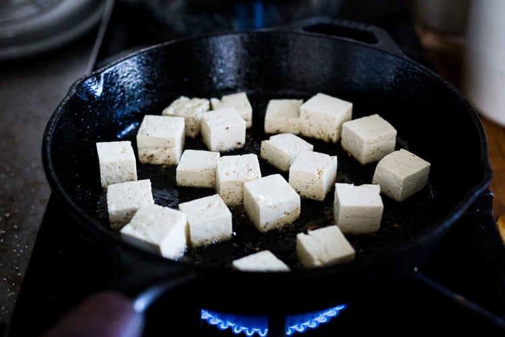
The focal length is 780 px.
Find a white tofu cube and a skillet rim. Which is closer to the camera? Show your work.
White tofu cube: pixel (157, 230), depth ≈ 41.5 cm
Skillet rim: pixel (351, 265), depth ≈ 36.3 cm
Compare the depths: 36.3 < 41.5
Answer: skillet rim
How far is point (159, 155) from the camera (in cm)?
50.6
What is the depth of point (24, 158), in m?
0.549
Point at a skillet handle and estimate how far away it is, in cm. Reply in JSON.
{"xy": [350, 32], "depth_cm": 57.7}
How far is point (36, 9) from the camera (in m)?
0.677
